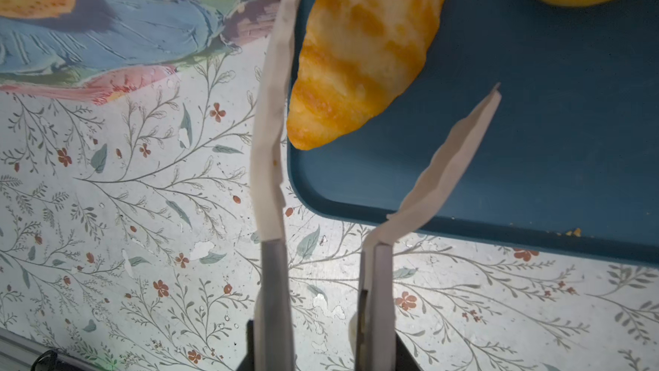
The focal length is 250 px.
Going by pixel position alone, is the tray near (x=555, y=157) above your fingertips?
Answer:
Yes
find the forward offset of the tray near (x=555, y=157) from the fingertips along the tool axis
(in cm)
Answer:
8.2 centimetres
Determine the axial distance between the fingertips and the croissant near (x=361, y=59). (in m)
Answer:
0.087 metres
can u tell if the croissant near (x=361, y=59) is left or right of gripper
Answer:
Right
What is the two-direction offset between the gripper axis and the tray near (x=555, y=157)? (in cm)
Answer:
Right by 13.8 centimetres, up by 4.2 centimetres
